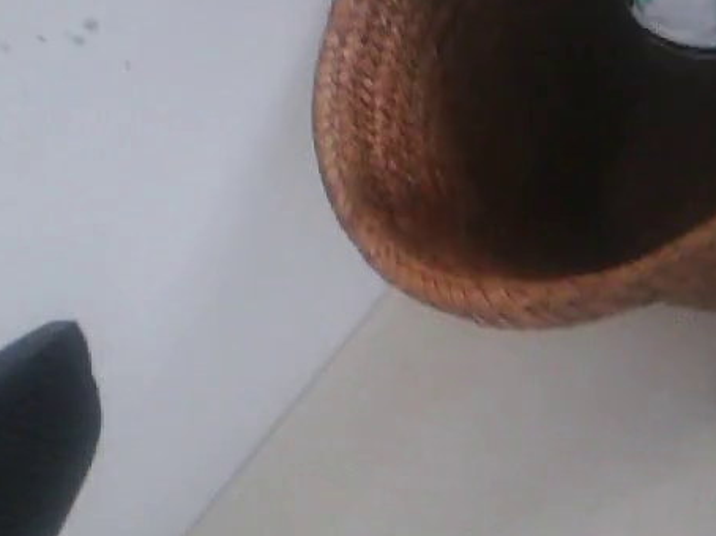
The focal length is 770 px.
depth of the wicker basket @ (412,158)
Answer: 40.5 cm
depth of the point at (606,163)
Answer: 51.0 cm
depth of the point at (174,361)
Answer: 58.1 cm
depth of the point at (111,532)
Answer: 69.8 cm
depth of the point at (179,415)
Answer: 62.8 cm
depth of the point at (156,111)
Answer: 42.7 cm
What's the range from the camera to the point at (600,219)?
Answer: 50.7 cm
